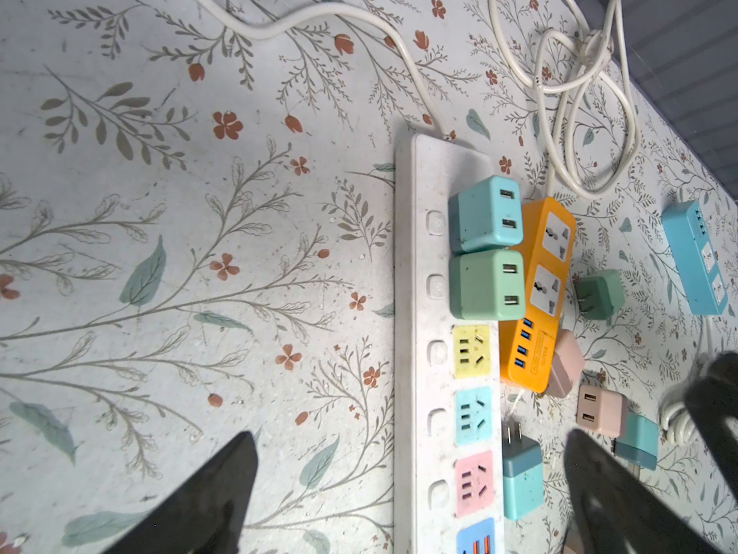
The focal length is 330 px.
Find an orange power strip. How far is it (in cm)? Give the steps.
Location: (550, 225)
Opposite edges: (519, 386), (550, 197)
Size in pixels = sqrt((550 - 519)^2 + (386 - 197)^2) = 192 px
Physical size ≈ 15.8 cm
Distance = focal length * physical size / size in pixels = 330 * 15.8 / 192 = 27.2 cm
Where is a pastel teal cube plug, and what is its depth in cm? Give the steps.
Location: (488, 273)
Opposite edges: (449, 285), (523, 284)
Size in pixels = sqrt((523 - 449)^2 + (285 - 284)^2) = 74 px
Physical size ≈ 4.8 cm
Distance = focal length * physical size / size in pixels = 330 * 4.8 / 74 = 21.4 cm
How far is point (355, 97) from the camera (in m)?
0.241
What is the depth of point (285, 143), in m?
0.212
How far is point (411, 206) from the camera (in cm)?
22.3
